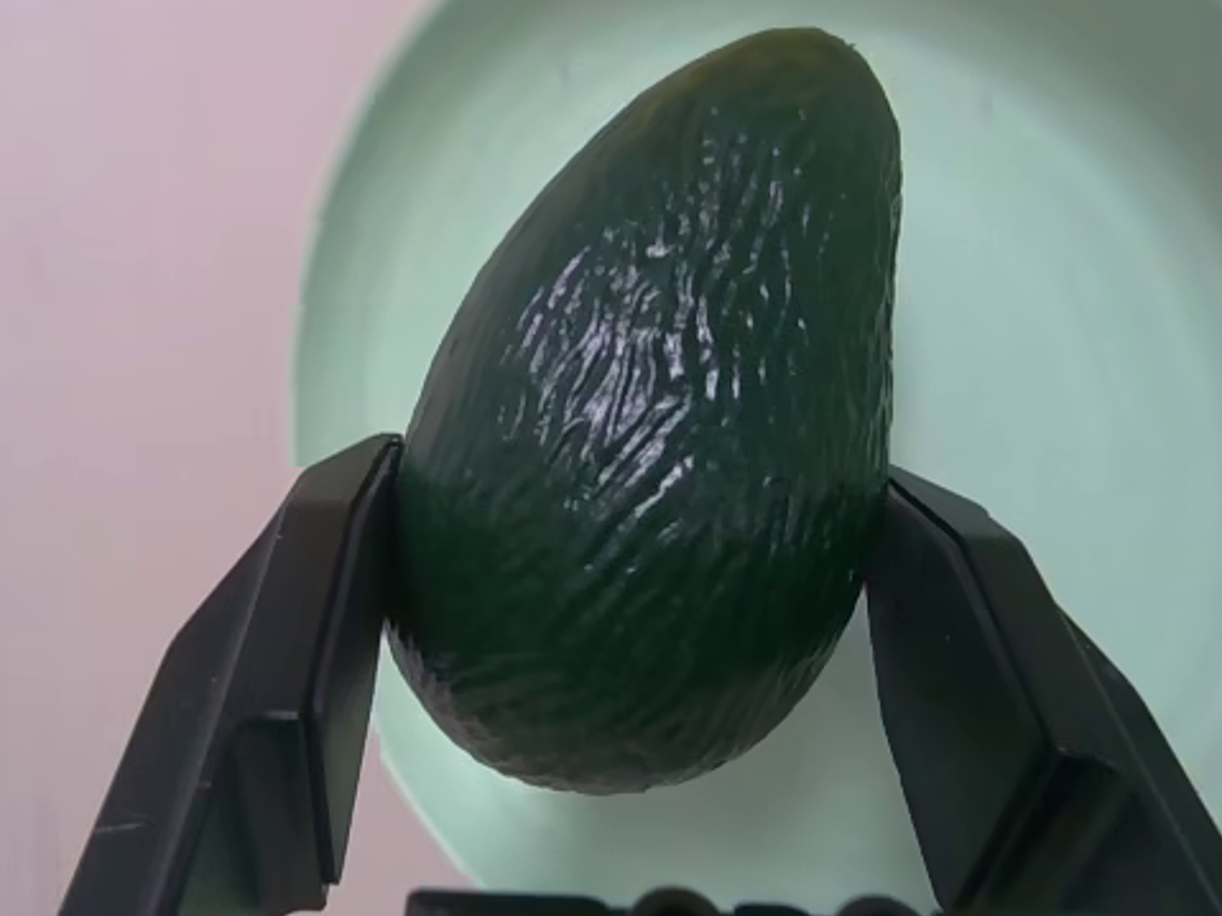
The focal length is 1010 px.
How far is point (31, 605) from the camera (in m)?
0.36
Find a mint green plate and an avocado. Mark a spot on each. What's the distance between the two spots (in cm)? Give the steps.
Mint green plate: pixel (1131, 317), depth ≈ 13.6 cm
Avocado: pixel (641, 478), depth ≈ 9.2 cm
Offset in the image plane ≈ 7.4 cm
Depth offset = 13.6 - 9.2 = 4.4 cm
Distance = sqrt(offset in the image plane^2 + depth offset^2) = sqrt(7.4^2 + 4.4^2) = 8.6 cm
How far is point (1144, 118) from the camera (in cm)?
13.3
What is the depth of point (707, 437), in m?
0.09
